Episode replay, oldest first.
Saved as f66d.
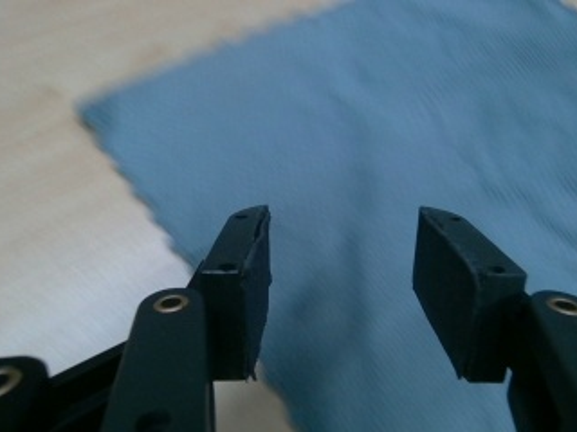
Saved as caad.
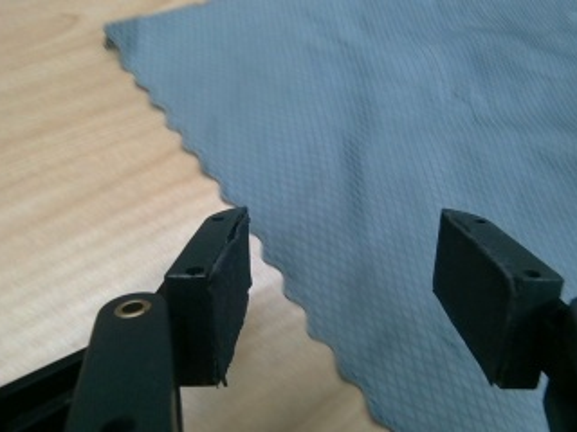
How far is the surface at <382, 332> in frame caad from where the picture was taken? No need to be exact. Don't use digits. Eleven centimetres
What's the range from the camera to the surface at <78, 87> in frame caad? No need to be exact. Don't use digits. Sixteen centimetres
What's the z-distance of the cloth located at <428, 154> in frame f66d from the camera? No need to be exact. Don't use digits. Sixteen centimetres
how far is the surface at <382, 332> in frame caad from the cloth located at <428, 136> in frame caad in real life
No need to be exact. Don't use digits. Eight centimetres
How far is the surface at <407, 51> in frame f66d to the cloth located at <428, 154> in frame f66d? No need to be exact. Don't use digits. Six centimetres
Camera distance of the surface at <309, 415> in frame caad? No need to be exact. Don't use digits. Ten centimetres
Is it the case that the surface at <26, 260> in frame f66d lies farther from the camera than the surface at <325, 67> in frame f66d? Nope
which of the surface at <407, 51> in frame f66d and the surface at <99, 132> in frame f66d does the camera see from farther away The surface at <407, 51> in frame f66d
